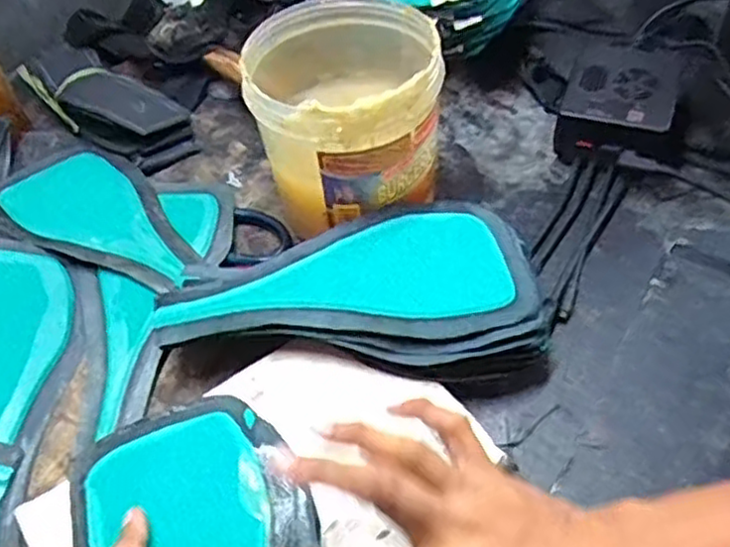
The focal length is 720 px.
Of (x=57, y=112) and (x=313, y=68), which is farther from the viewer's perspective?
(x=57, y=112)

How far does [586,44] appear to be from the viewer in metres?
0.598

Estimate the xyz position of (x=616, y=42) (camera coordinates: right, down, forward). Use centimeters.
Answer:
(20.9, -19.2, 59.7)

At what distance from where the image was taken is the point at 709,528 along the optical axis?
309 mm

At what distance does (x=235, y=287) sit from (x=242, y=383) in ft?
0.184

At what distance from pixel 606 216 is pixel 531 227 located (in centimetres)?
5.1

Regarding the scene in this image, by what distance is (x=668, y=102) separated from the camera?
1.638 feet

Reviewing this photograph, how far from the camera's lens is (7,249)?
0.478m

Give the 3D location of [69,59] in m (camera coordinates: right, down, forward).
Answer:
(-0.256, -0.185, 0.624)

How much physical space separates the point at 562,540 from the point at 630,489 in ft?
0.285

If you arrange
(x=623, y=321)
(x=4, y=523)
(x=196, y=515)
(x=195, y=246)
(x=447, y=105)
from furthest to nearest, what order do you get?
1. (x=447, y=105)
2. (x=195, y=246)
3. (x=623, y=321)
4. (x=4, y=523)
5. (x=196, y=515)

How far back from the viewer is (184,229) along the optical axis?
502mm

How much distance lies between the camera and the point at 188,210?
513 millimetres

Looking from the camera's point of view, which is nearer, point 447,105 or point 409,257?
point 409,257

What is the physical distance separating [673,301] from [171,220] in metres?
0.339

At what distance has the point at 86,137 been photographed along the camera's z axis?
1.922 feet

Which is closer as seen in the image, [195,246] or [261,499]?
[261,499]

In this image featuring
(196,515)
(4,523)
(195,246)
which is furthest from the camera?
(195,246)

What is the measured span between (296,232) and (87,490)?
8.94 inches

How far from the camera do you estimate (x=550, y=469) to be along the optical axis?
38.5 cm

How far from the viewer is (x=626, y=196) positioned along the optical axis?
50.5 centimetres

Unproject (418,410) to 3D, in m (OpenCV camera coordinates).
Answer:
(0.026, 0.067, 0.352)

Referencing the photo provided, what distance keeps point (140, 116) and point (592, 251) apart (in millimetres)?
356
